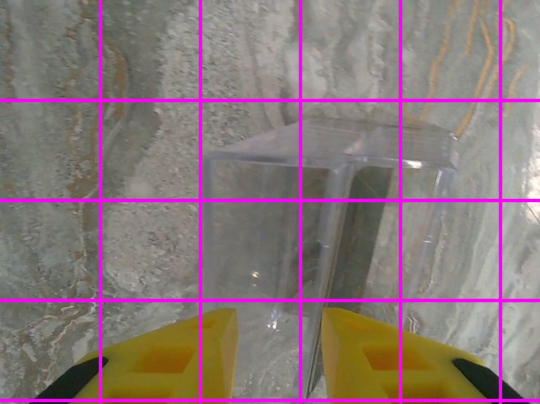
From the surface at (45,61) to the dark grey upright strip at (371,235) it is 0.16 m.
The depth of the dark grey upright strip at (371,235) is 0.15 m.
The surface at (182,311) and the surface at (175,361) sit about 0.12 m from each other.
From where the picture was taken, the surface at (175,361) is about 0.07 m away.
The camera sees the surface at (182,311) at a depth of 0.19 m.
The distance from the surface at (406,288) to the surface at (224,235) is 0.09 m.
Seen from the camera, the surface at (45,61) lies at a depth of 0.14 m.
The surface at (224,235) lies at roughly 0.16 m from the camera.
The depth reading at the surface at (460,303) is 0.16 m.
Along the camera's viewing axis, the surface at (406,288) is 0.16 m out.
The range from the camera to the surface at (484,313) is 0.16 m.
